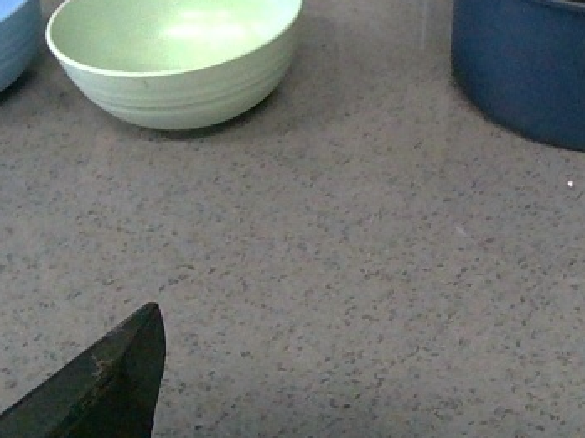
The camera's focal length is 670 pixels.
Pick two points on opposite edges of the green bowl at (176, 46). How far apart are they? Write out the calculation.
Real size ≈ 12.2 cm
Opposite edges: (47, 42), (295, 42)
Size in pixels = 295 - 47 = 248 px
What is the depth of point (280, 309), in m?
0.264
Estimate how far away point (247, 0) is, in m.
0.402
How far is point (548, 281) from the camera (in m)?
0.271
